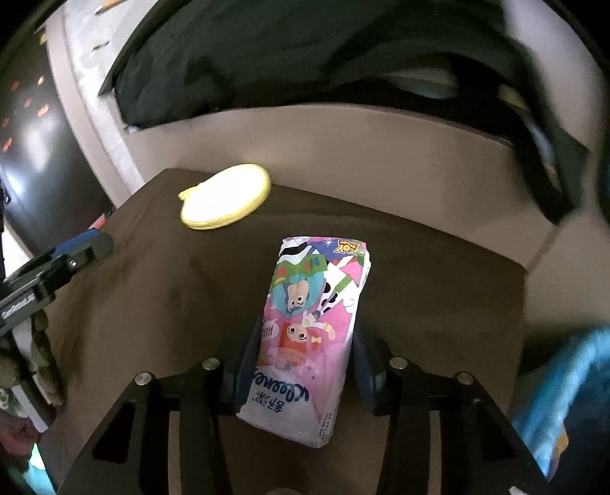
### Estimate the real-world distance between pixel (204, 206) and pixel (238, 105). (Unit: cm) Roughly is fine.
12

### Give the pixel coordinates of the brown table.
(152, 304)

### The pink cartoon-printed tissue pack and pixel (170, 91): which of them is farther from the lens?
pixel (170, 91)

